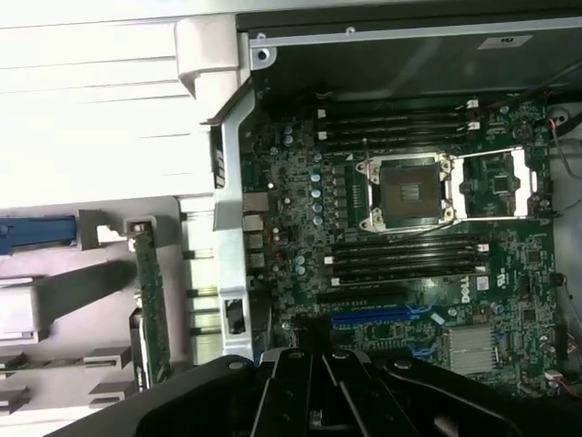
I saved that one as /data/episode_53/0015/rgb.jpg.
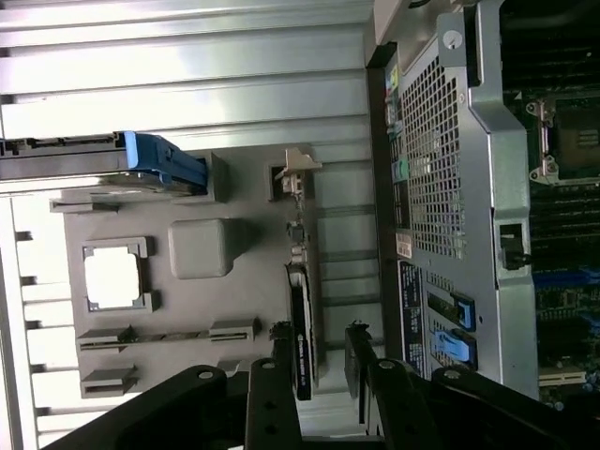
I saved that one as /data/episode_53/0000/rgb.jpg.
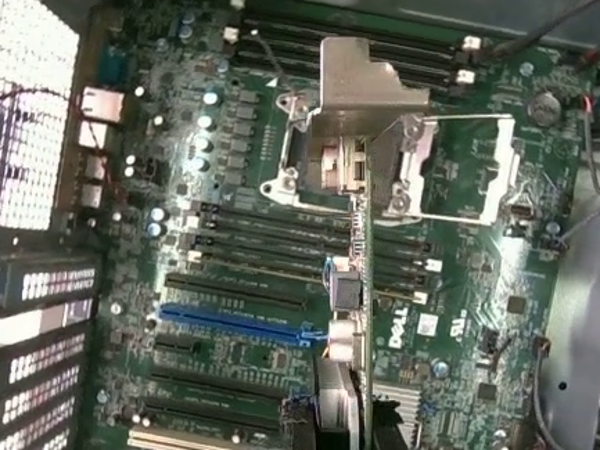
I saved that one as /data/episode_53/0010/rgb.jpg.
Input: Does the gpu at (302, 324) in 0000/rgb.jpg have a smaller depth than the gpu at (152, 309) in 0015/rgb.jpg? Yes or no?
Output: yes
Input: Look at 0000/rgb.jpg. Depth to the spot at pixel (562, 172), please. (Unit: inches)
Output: 12.0 inches
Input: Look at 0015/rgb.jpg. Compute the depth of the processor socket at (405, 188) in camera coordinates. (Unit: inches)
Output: 13.8 inches
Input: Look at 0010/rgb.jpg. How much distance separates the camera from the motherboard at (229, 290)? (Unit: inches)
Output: 13.5 inches
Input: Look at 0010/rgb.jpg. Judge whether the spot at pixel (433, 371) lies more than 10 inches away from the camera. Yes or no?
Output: yes
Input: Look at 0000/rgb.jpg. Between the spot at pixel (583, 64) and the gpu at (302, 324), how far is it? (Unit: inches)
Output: 12.2 inches
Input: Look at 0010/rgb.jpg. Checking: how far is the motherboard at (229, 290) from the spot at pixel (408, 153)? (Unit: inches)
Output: 5.5 inches
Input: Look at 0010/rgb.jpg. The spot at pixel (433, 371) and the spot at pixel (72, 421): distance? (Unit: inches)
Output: 9.1 inches
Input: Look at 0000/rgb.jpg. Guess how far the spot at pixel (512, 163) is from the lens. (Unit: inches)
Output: 6.1 inches
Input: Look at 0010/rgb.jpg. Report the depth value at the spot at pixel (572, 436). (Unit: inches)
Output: 13.7 inches
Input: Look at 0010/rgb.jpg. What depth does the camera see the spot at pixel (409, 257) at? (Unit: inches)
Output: 13.4 inches
